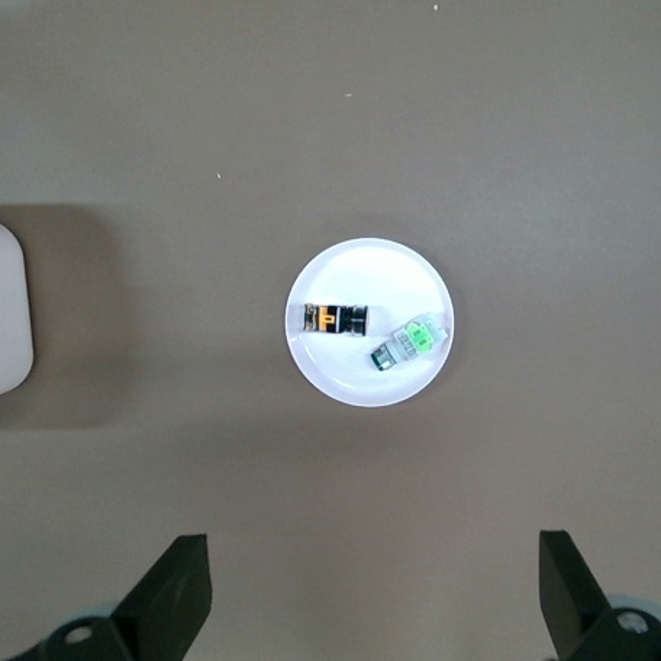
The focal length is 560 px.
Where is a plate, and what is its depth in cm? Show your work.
Position in the image: (363, 374)
Opposite edges: (284, 322), (454, 322)
Size in the image = 454 - 284 = 170 px
Actual size ≈ 18.6 cm
Distance = focal length × actual size / size in the image = 560 × 18.6 / 170 = 61.3 cm
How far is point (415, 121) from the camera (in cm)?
60.4
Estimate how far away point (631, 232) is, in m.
0.61
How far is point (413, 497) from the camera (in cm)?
64.7
